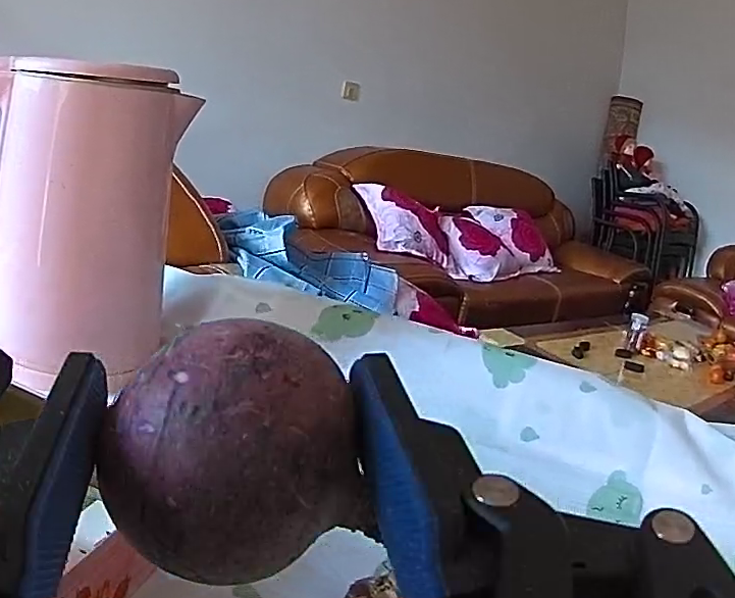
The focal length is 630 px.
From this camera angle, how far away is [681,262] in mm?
3854

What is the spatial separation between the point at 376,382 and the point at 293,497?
0.024 meters

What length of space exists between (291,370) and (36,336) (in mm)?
352

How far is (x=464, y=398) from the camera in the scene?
1.491 feet

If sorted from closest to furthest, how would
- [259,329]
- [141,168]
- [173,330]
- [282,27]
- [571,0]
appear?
[259,329] < [141,168] < [173,330] < [282,27] < [571,0]

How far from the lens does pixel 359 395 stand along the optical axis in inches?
4.30

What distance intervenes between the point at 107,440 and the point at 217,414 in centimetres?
2.1

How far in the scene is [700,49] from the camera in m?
3.828

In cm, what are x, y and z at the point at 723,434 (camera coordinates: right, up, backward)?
(27.4, -10.9, -41.3)

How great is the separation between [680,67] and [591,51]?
713 millimetres

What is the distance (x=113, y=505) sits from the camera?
9.7cm

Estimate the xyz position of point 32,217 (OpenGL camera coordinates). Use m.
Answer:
(-0.220, 0.050, -0.370)

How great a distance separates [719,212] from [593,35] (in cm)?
152.8

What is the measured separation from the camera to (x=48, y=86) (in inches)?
13.54

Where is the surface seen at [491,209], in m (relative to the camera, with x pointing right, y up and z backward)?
(0.648, 0.438, -3.170)

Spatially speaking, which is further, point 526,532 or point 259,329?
point 259,329

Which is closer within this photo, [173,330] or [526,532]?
[526,532]

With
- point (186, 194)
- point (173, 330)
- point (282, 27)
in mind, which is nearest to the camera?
point (173, 330)

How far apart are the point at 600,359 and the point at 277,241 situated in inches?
39.94

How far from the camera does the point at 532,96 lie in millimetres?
3782

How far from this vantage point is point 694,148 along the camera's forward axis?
3.952 m

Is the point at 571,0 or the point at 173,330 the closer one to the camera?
the point at 173,330

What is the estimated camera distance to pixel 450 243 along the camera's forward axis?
8.927 feet
